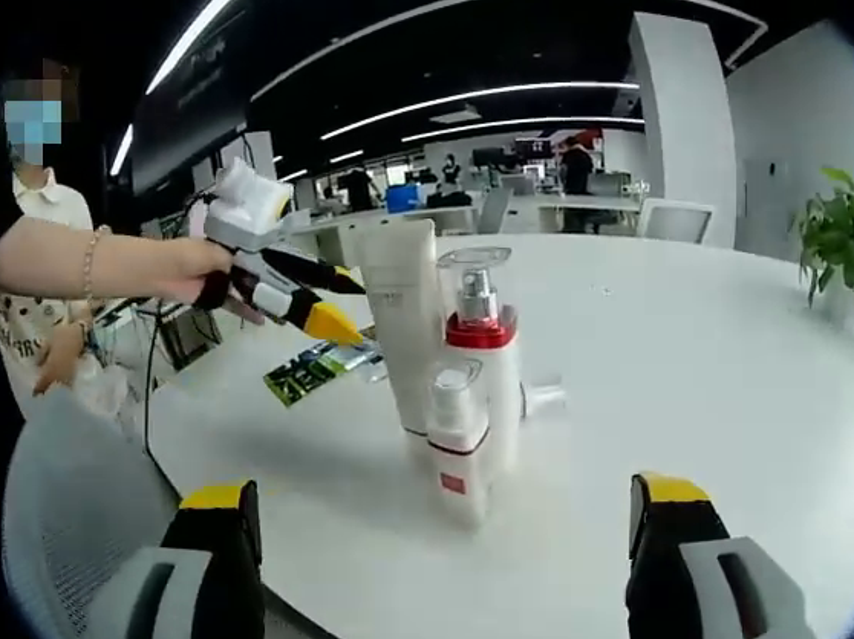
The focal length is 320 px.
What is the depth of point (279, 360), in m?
0.469
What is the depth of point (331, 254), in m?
3.631
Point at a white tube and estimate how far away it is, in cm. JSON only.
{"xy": [395, 251], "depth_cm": 18.7}
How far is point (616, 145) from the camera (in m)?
4.483
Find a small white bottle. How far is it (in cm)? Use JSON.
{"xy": [456, 408], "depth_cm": 15.2}
